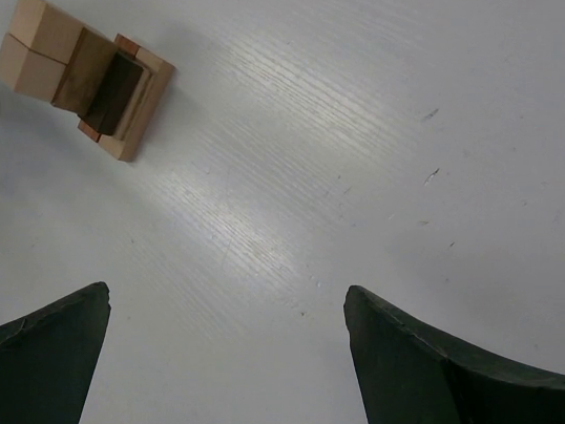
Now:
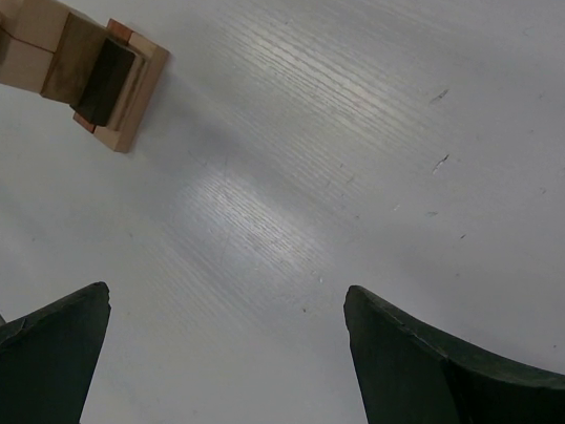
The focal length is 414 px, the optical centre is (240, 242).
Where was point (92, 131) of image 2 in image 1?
[97, 140]
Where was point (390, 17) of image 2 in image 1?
[385, 41]
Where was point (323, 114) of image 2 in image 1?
[323, 129]
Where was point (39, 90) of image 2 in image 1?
[50, 100]
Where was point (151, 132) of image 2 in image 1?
[155, 143]
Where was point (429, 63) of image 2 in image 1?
[421, 84]
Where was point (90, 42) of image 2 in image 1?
[101, 55]
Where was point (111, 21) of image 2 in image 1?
[119, 36]
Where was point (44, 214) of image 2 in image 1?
[44, 220]
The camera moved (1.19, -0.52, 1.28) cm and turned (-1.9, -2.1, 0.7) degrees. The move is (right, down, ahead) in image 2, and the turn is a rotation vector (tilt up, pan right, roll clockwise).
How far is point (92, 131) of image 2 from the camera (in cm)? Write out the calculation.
Same point in image 1: (97, 140)
Lens distortion: small
With the camera's turn undone = (97, 140) rotated by (1.9, 2.1, -0.7) degrees = (111, 128)
Disparity in x = 111 − 92 = 19 px
Pixels from centre = 111 − 240 = -129 px
Depth = (focal length × move right − pixels from centre × move ahead) / disparity = (414 × 1.19 − (-129) × 1.28) / 19 = (492.66 − (-165.12)) / 19 = 657.78 / 19 = 34.6 cm
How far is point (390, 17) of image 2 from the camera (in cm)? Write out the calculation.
Same point in image 1: (385, 41)
Lens distortion: small
With the camera's turn undone = (385, 41) rotated by (1.9, 2.1, -0.7) degrees = (402, 19)
Disparity in x = 402 − 390 = 12 px
Pixels from centre = 402 − 240 = 162 px
Depth = (focal length × move right − pixels from centre × move ahead) / disparity = (414 × 1.19 − 162 × 1.28) / 12 = (492.66 − 207.36) / 12 = 285.3 / 12 = 23.8 cm
